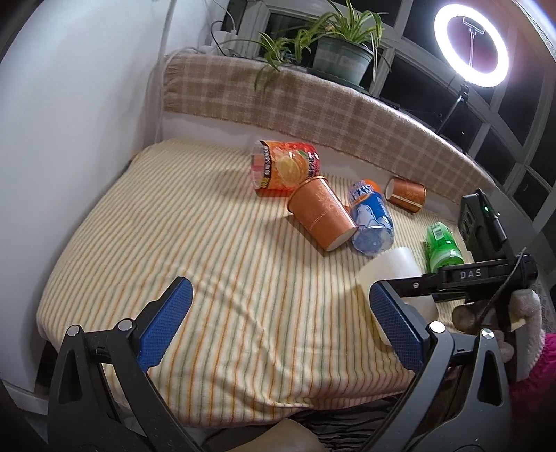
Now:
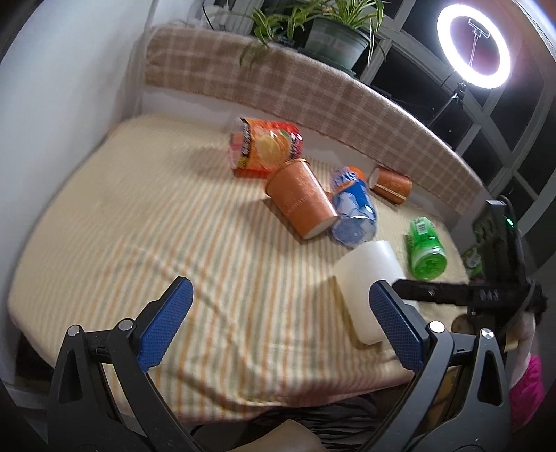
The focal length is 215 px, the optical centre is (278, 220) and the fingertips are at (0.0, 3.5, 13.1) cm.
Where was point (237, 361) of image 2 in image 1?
[267, 364]
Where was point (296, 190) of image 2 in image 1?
[316, 205]
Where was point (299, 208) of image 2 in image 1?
[320, 222]
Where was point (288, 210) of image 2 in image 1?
[310, 225]
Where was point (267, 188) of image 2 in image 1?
[288, 205]
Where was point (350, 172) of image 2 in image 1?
[366, 185]
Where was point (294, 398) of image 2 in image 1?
[320, 399]
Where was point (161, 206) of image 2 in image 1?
[191, 225]
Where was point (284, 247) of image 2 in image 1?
[308, 259]
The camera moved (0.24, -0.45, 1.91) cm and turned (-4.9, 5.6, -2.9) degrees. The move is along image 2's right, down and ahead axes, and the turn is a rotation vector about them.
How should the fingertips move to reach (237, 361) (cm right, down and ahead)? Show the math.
Match in image 1: (267, 364)
Lens distortion: large, but it mostly cancels out here
With the camera's turn undone = (267, 364) rotated by (4.9, -5.6, 2.9) degrees = (240, 339)
Shift in y = 339 - 361 = -22 px
Pixels from centre = 339 - 220 = 119 px
Depth = (focal length * move down - pixels from centre * move ahead) / shift = (215 * (-0.45) - 119 * 1.91) / (-22) = (-96.75 - 227.29) / (-22) = -324.04 / (-22) = 14.7 cm
Right of the camera ≈ -3.4 cm
Down from the camera ≈ 11.6 cm
Offset = (right, down, depth) - fingertips = (-3.4, 11.6, 14.7) - (0.0, 3.5, 13.1) = (-3.4, 8.1, 1.6) cm
Would the fingertips close on that exact spot? no
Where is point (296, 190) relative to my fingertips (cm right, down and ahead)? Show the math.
Match in image 1: (316, 205)
Lens distortion: small
With the camera's turn undone = (316, 205) rotated by (4.9, -5.6, 2.9) degrees = (296, 188)
Shift in y = 188 - 190 = -2 px, too small to triangulate
Depth by eye ≈ 24.9 cm
Right of the camera = (x - centre x) * depth / focal length = (296 - 278) * 24.9 / 215 = 2.1 cm
Down from the camera = (y - centre y) * depth / focal length = (190 - 220) * 24.9 / 215 = -3.5 cm
Offset = (right, down, depth) - fingertips = (2.1, -3.5, 24.9) - (0.0, 3.5, 13.1) = (2.1, -7.0, 11.8) cm
Would the fingertips close on that exact spot? no
